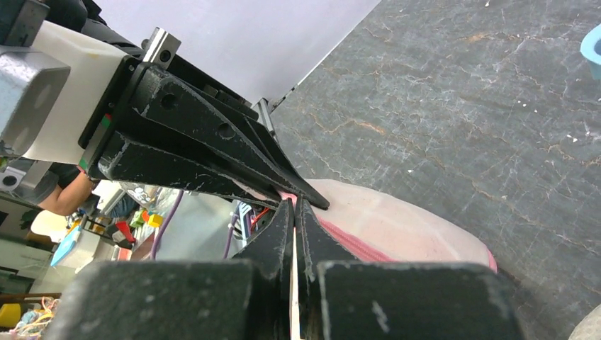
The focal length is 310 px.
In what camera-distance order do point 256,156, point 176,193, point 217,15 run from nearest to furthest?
point 256,156 < point 217,15 < point 176,193

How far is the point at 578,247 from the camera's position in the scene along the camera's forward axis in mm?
234

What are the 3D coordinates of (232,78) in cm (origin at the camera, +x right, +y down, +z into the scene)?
(-15.4, -21.7, 71.4)

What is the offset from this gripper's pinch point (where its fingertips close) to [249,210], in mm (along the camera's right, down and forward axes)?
(-90, 56, 420)

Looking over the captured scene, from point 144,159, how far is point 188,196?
67.5 centimetres

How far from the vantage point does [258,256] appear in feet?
0.265

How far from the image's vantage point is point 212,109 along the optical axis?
0.155 m

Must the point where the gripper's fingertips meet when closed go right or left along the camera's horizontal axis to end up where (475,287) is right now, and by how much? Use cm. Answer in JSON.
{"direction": "right", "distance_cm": 2.0}

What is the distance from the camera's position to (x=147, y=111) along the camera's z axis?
0.437ft

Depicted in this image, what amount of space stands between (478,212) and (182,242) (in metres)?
0.599

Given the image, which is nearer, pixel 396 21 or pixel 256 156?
pixel 256 156

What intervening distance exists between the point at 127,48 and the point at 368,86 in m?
0.385

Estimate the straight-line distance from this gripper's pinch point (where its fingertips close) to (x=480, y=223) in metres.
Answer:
0.226

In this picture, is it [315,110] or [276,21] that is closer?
[315,110]

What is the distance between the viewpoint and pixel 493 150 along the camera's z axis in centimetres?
31.3

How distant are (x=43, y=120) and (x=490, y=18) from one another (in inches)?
18.86

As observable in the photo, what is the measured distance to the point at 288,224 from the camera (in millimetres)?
108

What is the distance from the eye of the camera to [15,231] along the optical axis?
432.8cm

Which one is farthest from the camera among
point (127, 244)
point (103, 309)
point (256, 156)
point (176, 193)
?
point (127, 244)

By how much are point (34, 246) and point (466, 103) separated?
19.119ft

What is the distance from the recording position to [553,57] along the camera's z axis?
0.316 meters

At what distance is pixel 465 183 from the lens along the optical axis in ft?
1.040

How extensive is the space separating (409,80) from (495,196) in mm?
218

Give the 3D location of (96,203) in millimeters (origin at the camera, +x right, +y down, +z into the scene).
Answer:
(-881, 142, 1319)

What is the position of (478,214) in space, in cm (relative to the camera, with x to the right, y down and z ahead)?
(17.3, 4.2, 29.4)

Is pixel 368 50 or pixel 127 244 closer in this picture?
pixel 368 50

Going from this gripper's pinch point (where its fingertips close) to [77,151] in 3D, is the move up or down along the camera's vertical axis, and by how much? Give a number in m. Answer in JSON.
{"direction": "up", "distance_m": 0.026}
